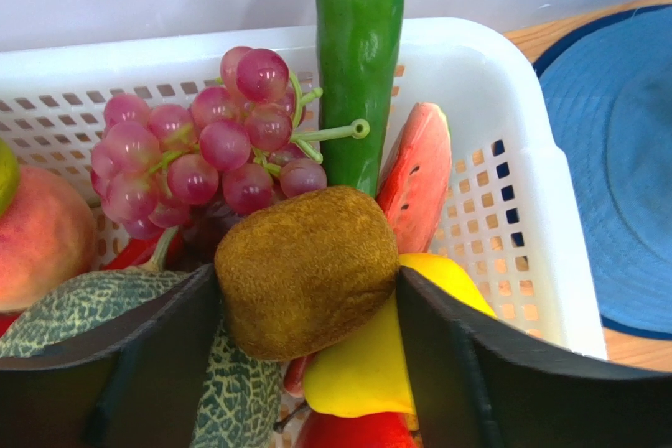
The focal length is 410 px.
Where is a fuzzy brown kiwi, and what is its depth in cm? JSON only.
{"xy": [306, 271], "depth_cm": 11.7}
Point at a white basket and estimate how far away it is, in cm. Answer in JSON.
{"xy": [505, 102], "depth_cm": 16.9}
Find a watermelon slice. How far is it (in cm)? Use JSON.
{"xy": [415, 178], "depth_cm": 18.0}
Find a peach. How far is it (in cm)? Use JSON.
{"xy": [9, 251], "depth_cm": 18.1}
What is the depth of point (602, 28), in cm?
27.4
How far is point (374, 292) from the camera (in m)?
0.12
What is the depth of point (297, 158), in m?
0.15
